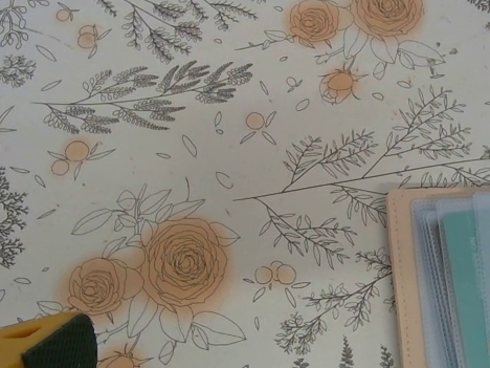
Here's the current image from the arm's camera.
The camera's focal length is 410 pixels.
> What move do the gripper fingers need, in their own frame, to reach the floral table cover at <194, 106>?
4.9cm to the left, 1.4cm up, 13.7cm forward
> How far should the hand move laterally to line up with the teal credit card at <459, 224>?
7.8cm to the right
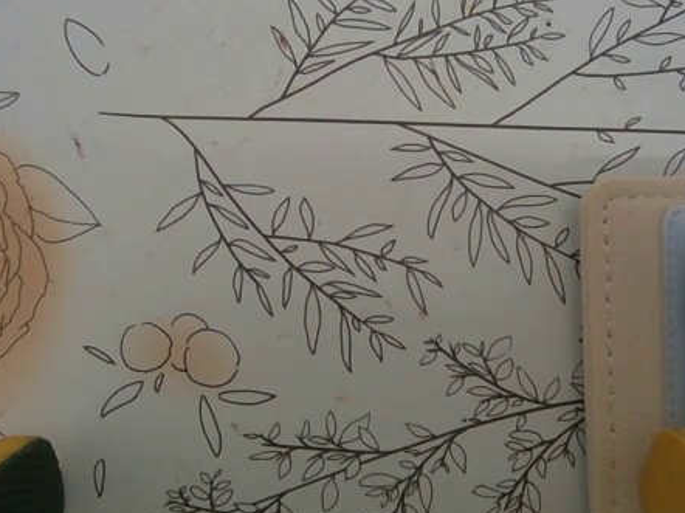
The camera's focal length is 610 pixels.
> What move do the gripper fingers need, in their own frame, to reach the card holder at <623, 216>?
4.4cm to the right, 3.3cm up, 2.0cm forward
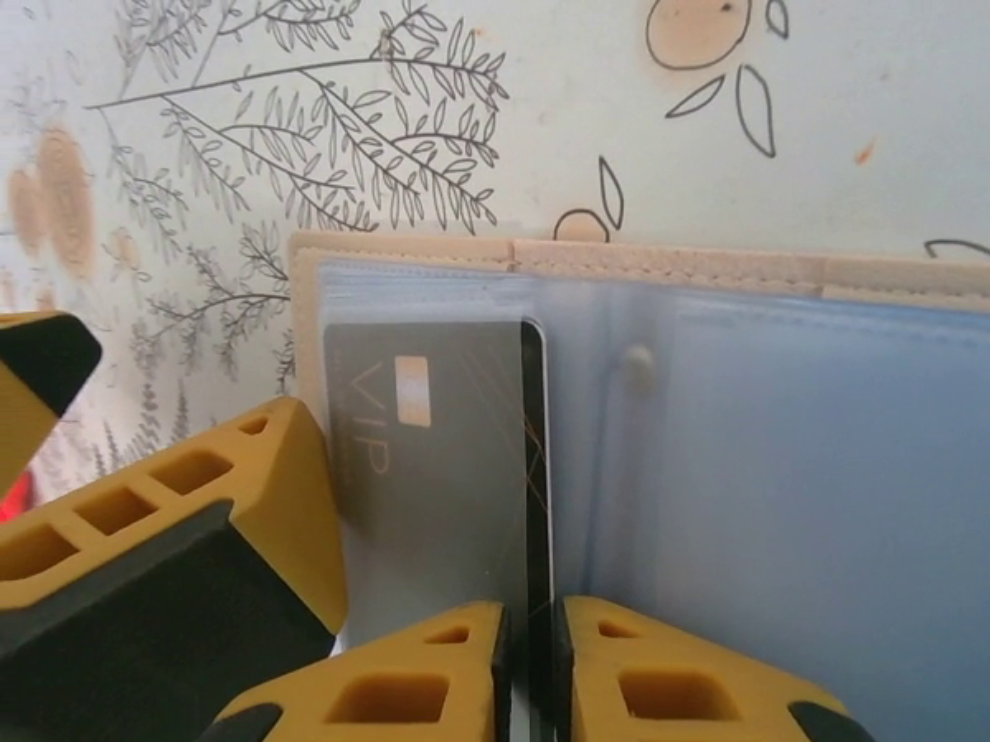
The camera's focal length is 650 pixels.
> What move do the gripper fingers need, in their own frame, to reach the card holder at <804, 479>?
3.2cm to the right, 2.9cm up, 0.5cm back
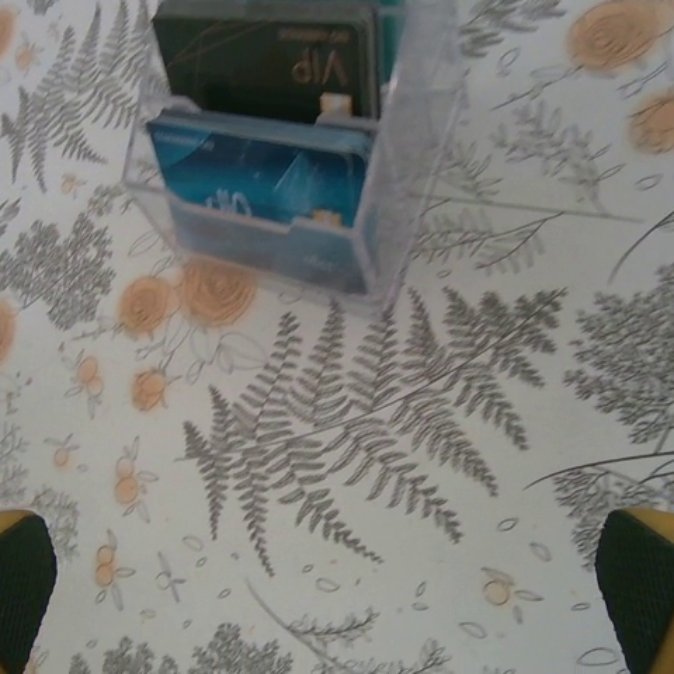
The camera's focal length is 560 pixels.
> What move do the gripper fingers need, in their own frame, to reach the dark card?
1.5cm to the left, 7.3cm up, 13.5cm forward
